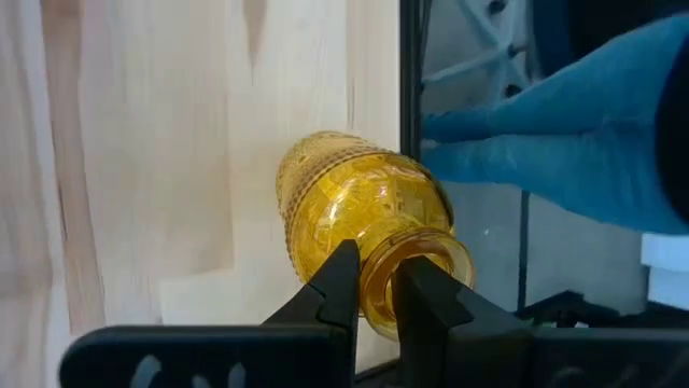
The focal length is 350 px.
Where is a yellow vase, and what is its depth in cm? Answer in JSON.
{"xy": [360, 194], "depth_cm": 11.5}
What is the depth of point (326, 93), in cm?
25.4
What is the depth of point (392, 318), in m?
0.097
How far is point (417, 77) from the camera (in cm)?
29.7
